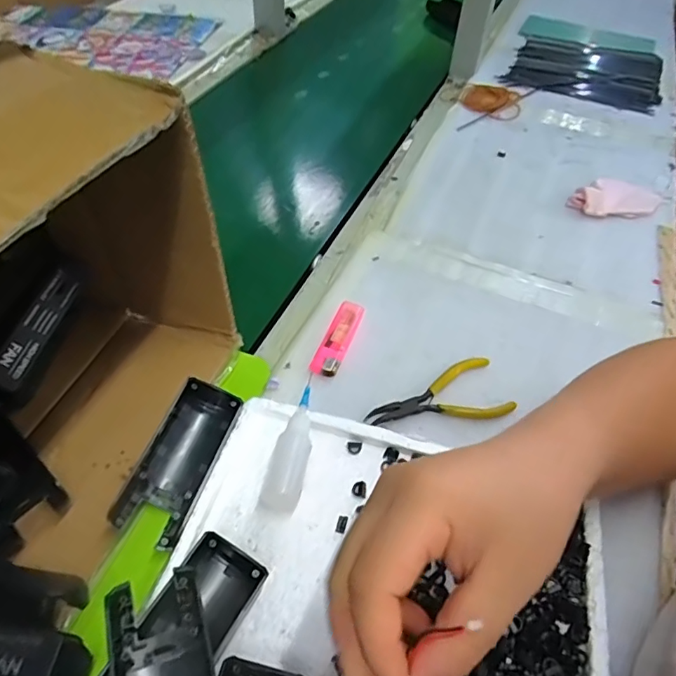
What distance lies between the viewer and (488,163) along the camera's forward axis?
0.636 m

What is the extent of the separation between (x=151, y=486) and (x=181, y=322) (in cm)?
14.0

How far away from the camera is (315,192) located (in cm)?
181.0

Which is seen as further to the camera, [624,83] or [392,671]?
[624,83]

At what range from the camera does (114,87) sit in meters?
0.273

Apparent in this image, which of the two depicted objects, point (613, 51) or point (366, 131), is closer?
point (613, 51)

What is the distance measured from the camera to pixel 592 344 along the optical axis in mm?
468

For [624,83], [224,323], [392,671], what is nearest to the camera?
[392,671]

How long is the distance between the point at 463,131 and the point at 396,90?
0.625 meters

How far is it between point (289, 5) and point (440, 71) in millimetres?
337

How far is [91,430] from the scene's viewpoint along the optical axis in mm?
380

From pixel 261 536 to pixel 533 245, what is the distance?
0.401 meters

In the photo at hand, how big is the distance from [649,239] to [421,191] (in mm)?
253

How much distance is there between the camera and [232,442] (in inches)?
14.10

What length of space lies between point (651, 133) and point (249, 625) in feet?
2.547

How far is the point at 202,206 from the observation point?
330mm

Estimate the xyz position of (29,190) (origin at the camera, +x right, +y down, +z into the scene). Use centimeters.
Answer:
(-12.8, -6.1, 21.3)

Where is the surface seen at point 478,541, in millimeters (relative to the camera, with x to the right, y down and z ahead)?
(52, 76, 192)

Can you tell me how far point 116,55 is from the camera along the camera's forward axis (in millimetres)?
784

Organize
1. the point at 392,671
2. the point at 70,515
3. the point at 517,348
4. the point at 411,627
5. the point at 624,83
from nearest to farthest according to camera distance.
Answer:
the point at 392,671 → the point at 411,627 → the point at 70,515 → the point at 517,348 → the point at 624,83

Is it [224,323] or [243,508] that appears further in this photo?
[224,323]

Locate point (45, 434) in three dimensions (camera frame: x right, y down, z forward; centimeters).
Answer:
(-21.4, 7.1, 37.6)

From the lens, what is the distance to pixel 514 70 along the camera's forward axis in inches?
30.69
